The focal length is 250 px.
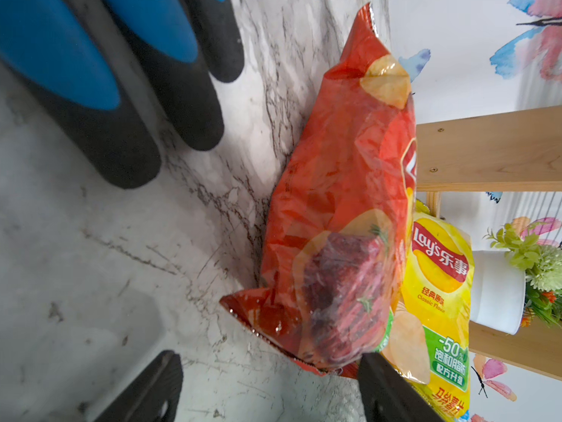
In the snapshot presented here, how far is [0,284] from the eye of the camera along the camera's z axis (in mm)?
62

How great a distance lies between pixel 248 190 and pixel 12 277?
9.8 cm

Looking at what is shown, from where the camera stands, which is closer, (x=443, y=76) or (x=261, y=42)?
(x=261, y=42)

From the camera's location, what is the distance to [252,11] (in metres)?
0.135

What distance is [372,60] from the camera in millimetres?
168

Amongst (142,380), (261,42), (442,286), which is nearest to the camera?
(142,380)

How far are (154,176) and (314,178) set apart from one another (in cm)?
8.4

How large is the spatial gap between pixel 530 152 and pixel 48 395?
0.431 metres

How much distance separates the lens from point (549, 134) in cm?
30.7

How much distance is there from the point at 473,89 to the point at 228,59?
0.463 metres

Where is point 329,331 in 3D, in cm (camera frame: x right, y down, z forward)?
(2.0, 4.8, 10.7)

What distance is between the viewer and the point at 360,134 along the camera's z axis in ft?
0.470

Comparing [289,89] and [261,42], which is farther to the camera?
[289,89]

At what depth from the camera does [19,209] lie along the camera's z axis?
64mm

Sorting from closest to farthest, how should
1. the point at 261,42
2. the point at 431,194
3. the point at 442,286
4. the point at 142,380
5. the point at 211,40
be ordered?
the point at 142,380
the point at 211,40
the point at 261,42
the point at 442,286
the point at 431,194

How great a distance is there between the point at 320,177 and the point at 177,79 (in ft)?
0.276

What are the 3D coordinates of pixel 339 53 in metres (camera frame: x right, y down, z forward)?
(0.051, -0.130, 0.232)

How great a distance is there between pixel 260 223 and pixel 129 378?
3.63 inches

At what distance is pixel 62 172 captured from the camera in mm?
72

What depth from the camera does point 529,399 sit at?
2.289 ft

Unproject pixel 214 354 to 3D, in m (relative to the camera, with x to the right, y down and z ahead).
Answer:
(-0.035, 0.070, 0.128)

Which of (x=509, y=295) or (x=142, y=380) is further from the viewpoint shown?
(x=509, y=295)

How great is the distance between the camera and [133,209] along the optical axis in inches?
3.53
